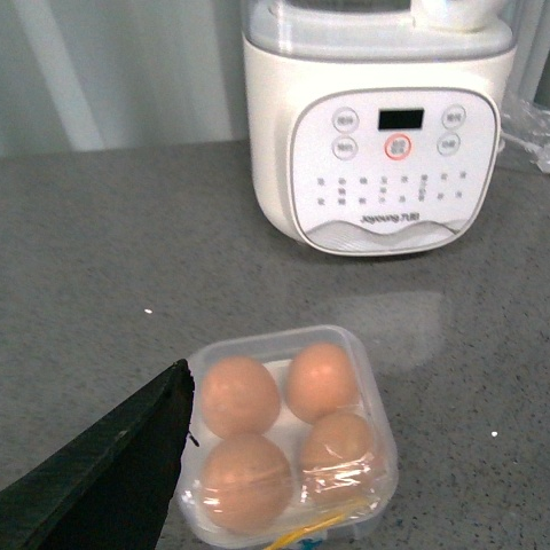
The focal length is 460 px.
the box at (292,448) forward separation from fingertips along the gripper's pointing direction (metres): 0.072
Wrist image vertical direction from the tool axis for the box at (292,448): down
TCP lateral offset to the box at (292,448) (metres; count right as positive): -0.030
